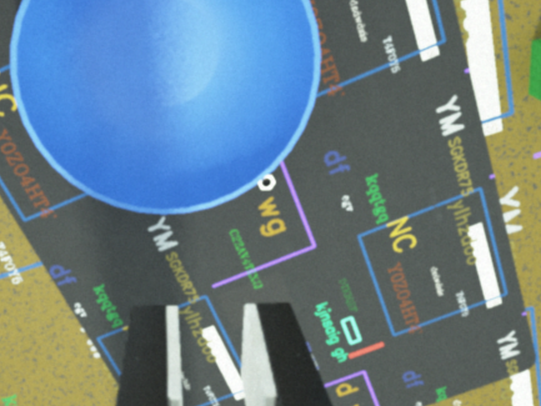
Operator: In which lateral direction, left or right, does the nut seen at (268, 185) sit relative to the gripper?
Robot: Right.
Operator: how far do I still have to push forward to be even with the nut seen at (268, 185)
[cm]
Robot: 25.9 cm.
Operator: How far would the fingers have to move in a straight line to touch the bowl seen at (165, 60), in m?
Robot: 0.258 m.
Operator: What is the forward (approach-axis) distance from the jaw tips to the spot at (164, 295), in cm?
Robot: 26.0 cm.
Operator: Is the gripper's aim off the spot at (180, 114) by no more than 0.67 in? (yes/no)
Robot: No.
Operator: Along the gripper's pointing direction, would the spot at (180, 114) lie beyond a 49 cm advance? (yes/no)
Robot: No.
